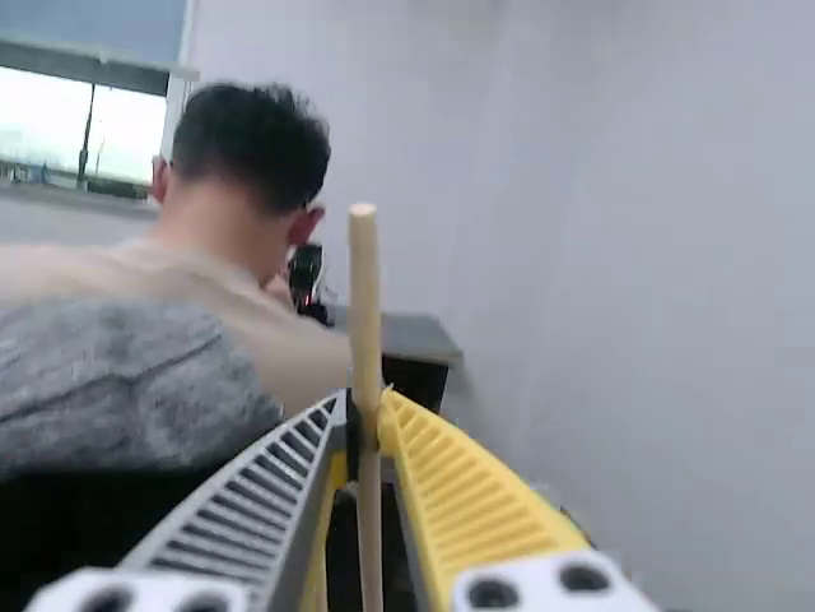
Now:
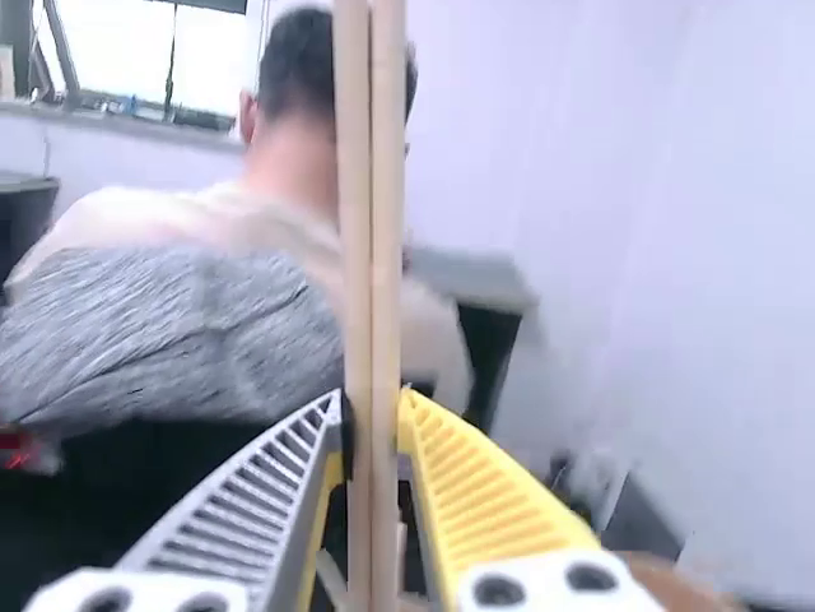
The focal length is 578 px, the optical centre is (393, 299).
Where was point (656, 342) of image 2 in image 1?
[575, 383]
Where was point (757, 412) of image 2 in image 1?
[671, 442]
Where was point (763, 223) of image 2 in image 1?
[658, 265]
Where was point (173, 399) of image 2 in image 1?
[75, 450]
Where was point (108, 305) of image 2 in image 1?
[2, 355]
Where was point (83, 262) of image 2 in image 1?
out of view
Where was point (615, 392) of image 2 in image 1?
[542, 435]
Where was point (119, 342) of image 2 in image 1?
[12, 391]
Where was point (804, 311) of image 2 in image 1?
[702, 343]
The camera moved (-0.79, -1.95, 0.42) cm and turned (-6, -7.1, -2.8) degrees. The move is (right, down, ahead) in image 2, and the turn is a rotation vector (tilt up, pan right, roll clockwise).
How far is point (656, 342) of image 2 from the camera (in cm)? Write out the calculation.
In image 1: (575, 383)
Lens distortion: small
Corrected for the turn = (575, 383) rotated by (6, 7.1, 2.8) degrees = (652, 335)
Parallax in y = 335 - 342 = -7 px, too small to triangulate
Estimated depth: about 147.2 cm
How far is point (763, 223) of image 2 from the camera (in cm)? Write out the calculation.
In image 1: (658, 265)
Lens distortion: small
Corrected for the turn = (658, 265) rotated by (6, 7.1, 2.8) degrees = (757, 215)
Parallax in y = 215 - 223 = -8 px, too small to triangulate
Estimated depth: about 115.4 cm
